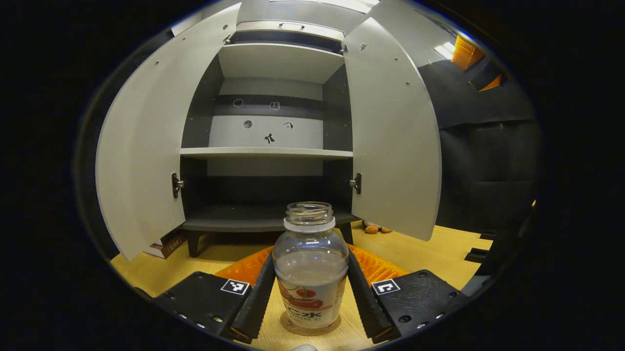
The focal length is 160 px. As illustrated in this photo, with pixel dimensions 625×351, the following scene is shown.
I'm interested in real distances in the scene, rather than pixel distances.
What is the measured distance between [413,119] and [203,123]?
57.7 centimetres

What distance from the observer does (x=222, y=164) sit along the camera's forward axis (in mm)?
517

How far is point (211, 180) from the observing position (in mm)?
505

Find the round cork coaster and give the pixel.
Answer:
(309,331)

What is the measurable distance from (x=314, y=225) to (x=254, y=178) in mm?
523

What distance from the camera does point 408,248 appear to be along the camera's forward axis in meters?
0.389

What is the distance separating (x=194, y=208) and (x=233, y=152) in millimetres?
248

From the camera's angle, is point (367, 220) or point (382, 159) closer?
point (382, 159)

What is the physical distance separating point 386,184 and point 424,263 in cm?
29.2

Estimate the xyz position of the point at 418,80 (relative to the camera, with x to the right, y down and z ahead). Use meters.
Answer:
(0.188, -0.204, 0.183)

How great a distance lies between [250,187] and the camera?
571mm

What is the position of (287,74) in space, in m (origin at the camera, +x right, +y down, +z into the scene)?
(-0.122, -0.509, 0.529)

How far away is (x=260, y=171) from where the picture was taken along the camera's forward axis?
581 mm

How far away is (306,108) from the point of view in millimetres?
624

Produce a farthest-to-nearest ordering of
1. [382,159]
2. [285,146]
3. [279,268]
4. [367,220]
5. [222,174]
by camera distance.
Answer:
[285,146] > [222,174] > [367,220] > [382,159] > [279,268]

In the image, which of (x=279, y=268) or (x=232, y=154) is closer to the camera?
(x=279, y=268)

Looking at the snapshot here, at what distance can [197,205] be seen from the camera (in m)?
0.386

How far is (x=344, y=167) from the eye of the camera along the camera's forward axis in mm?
472
